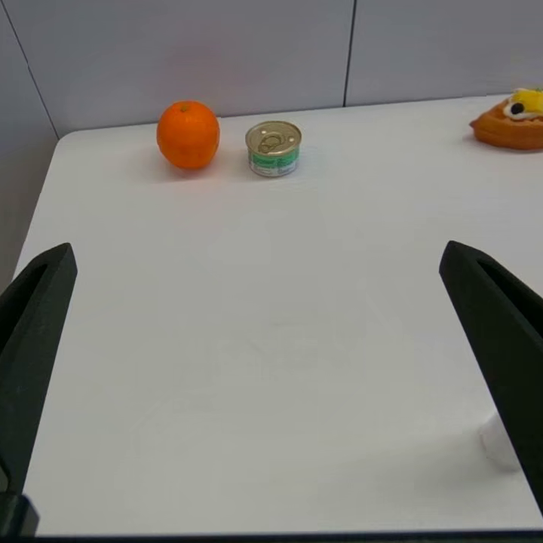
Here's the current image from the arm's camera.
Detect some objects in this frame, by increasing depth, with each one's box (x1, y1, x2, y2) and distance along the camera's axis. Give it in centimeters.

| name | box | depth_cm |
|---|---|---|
| orange fruit | [157, 101, 219, 169] | 55.2 |
| small tin can | [245, 121, 302, 177] | 56.3 |

